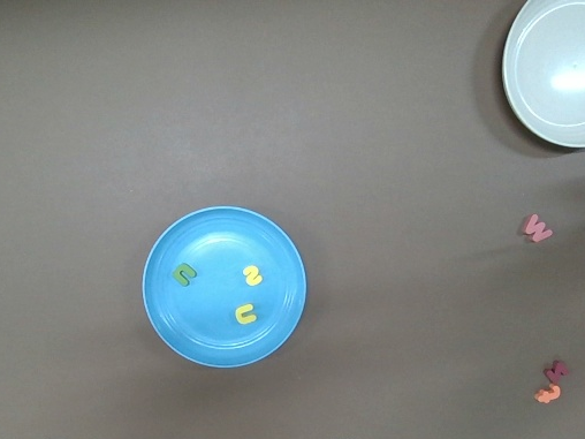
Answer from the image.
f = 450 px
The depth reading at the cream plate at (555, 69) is 53 centimeters.
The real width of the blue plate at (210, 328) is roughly 20 centimeters.
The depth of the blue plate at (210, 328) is 56 centimeters.
